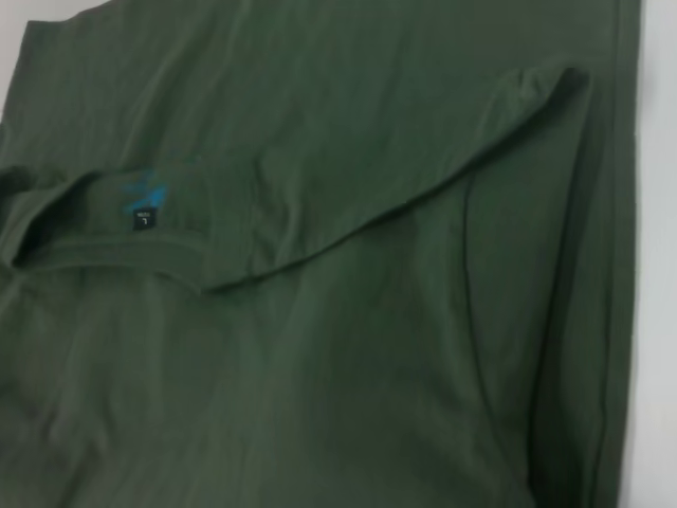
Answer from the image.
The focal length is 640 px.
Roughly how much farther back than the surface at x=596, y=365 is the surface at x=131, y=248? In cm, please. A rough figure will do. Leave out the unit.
15
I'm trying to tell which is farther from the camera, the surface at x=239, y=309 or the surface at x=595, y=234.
surface at x=239, y=309
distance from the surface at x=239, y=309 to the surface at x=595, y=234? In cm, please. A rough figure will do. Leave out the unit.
18
